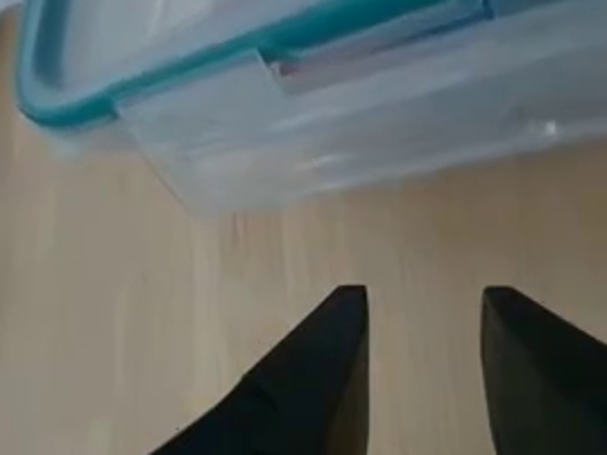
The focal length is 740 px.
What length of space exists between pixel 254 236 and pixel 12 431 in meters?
0.153

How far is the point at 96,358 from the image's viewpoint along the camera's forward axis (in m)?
0.305

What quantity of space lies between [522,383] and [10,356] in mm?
304

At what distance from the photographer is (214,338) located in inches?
10.46

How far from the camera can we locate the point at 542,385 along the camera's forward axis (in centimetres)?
7.9

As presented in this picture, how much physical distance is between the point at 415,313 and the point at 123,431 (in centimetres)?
13.3

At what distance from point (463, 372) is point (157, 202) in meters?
0.152

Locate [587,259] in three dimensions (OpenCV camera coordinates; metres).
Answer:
(0.074, 0.008, 0.187)

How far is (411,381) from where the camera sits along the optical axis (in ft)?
0.694

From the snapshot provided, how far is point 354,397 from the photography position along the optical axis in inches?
3.14

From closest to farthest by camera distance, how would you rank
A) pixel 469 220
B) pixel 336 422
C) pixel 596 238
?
pixel 336 422, pixel 596 238, pixel 469 220

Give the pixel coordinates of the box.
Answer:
[544,28]

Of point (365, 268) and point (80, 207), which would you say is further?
point (80, 207)

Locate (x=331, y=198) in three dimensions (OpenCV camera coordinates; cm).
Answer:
(1.0, -1.0, 24.4)

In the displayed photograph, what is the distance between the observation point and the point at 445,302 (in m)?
0.209

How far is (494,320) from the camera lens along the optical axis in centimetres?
9.5

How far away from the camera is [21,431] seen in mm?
326

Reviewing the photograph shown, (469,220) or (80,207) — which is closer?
(469,220)
